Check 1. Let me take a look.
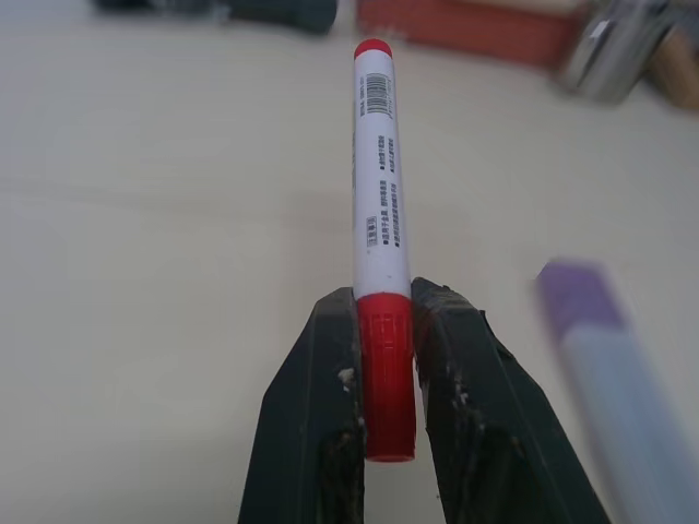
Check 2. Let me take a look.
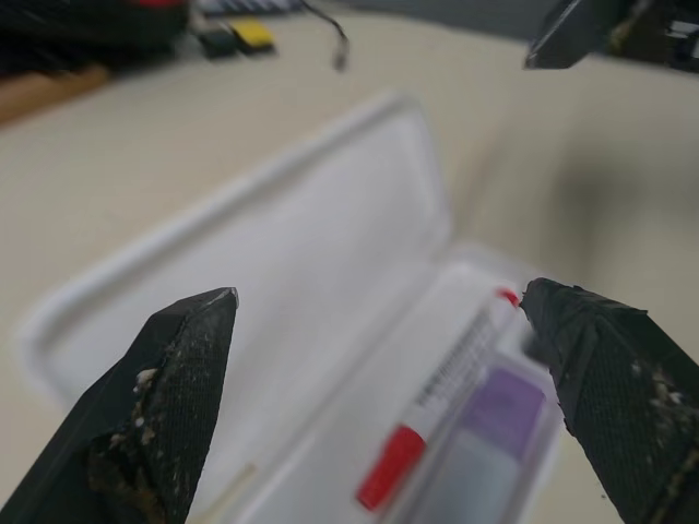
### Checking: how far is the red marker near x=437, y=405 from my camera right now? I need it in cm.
18.4

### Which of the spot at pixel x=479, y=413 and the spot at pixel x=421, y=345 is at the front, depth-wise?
spot at pixel x=479, y=413

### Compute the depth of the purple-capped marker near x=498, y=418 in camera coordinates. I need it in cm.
18.0

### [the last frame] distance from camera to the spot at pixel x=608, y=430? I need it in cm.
7.3

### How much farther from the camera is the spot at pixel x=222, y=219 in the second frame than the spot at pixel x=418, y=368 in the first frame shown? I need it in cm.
6.6

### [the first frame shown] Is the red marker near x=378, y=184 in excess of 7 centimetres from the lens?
Yep

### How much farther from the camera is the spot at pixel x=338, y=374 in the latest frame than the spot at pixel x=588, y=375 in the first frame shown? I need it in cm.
3.4

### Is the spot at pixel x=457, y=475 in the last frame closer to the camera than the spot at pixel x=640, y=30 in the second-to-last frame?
Yep

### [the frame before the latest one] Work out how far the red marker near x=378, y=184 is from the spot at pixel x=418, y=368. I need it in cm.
5.1

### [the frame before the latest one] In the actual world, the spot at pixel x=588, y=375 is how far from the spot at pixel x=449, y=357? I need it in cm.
11.8

